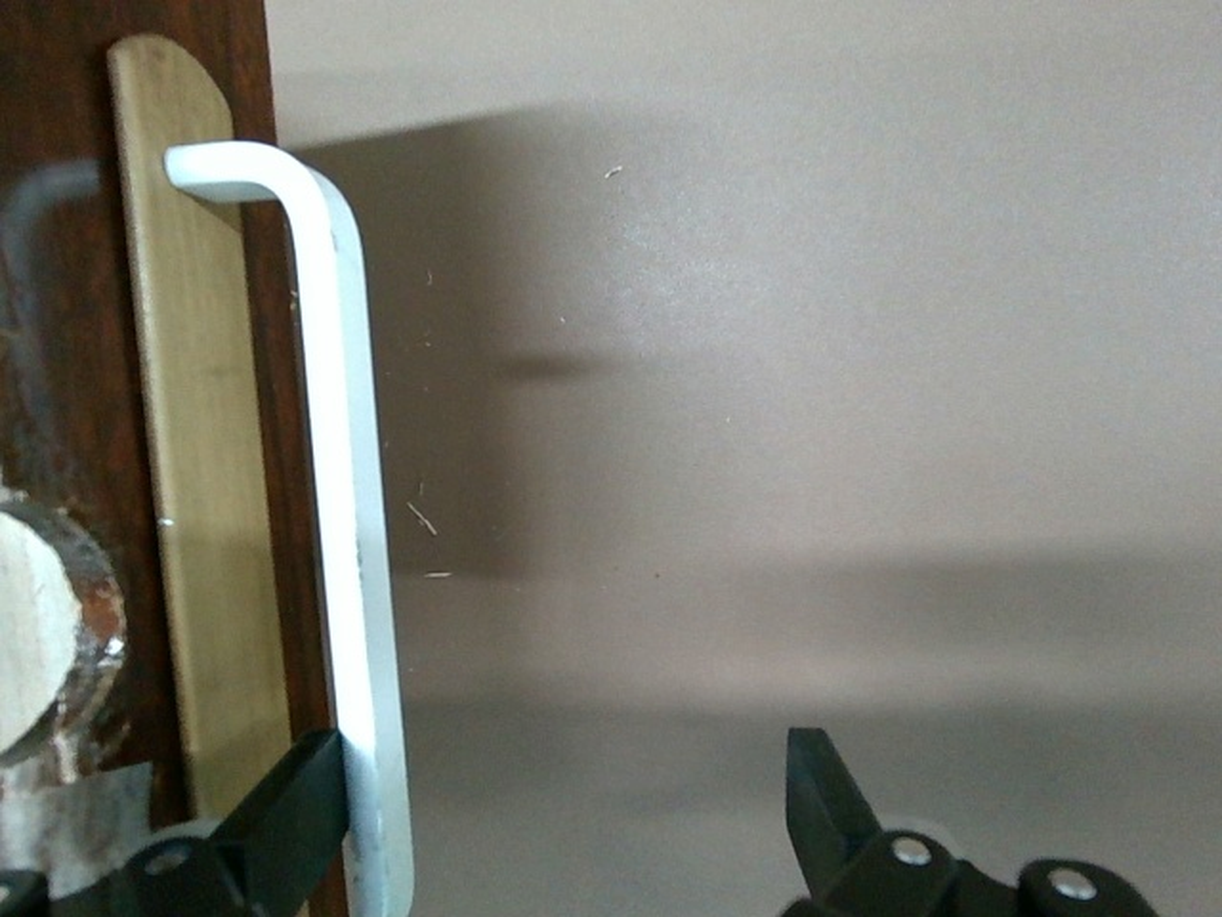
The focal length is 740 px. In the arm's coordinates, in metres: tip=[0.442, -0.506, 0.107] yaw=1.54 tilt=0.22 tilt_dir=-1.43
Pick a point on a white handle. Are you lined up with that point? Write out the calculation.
White handle: at (231, 170)
Spot straight below the gripper: (657, 594)
Offset right in the picture ≈ -0.060 m
Offset up in the picture ≈ 0.123 m
Picture right, in the arm's axes = (cos(yaw), sin(yaw)) = (cos(1.54), sin(1.54)) = (0.031, 1.000)
Picture up, in the arm's axes = (-sin(yaw), cos(yaw)) = (-1.000, 0.031)
Move = offset right · picture right + offset up · picture up = -0.060 · (0.031, 1.000) + 0.123 · (-1.000, 0.031) = (-0.125, -0.056) m
Target = tip + move = (0.442, -0.506) + (-0.125, -0.056) = (0.317, -0.562) m
Length of the move = √((-0.125)² + (-0.056)²) = 0.137 m
Lined up (within 0.02 m)? 0.137 ≥ 0.02, so no
